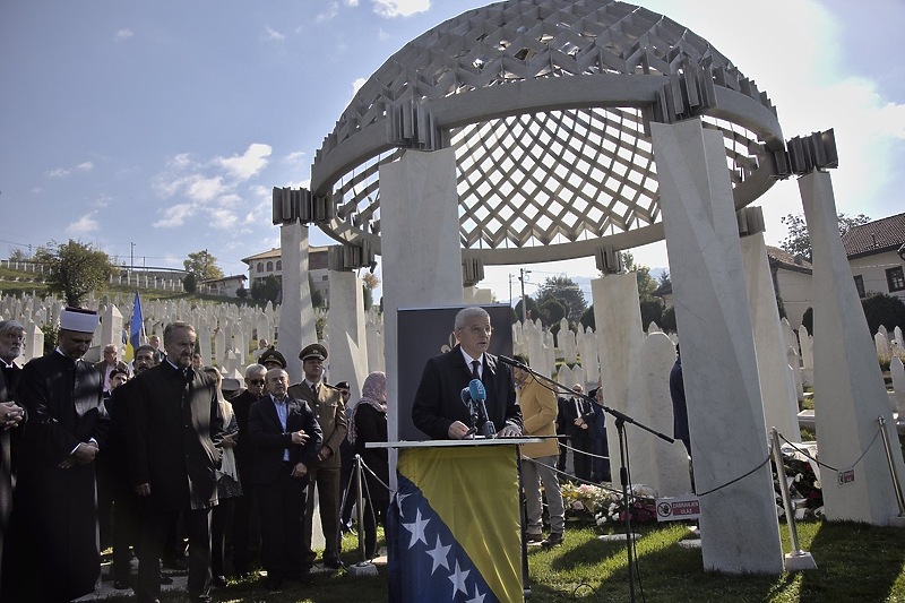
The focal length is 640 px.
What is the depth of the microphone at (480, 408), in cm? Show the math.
Edge pixels: (473, 379), (487, 438)
Physical span parallel to the image plane ≈ 33.6 cm
Apparent span = √((487 - 473)² + (438 - 379)²) = 61 px
Depth = focal length · physical span / apparent span = 640 · 33.6 / 61 = 352.5 cm
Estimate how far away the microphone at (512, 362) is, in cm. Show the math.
Edge pixels: (497, 356), (528, 364)
Physical span parallel to the image plane ≈ 21.8 cm
Apparent span = √((528 - 497)² + (364 - 356)²) = 32 px
Depth = focal length · physical span / apparent span = 640 · 21.8 / 32 = 436.0 cm
